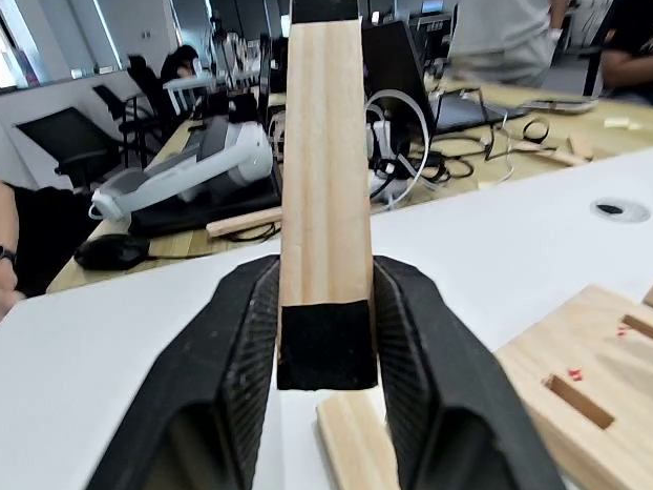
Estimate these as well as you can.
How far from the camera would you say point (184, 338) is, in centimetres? 6.1 centimetres
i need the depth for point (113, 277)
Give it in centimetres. 41.8 centimetres
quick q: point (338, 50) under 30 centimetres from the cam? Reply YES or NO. YES
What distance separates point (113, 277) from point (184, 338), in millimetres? 437 millimetres
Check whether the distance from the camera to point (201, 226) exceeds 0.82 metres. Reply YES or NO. NO
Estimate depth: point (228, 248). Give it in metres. 0.443 metres
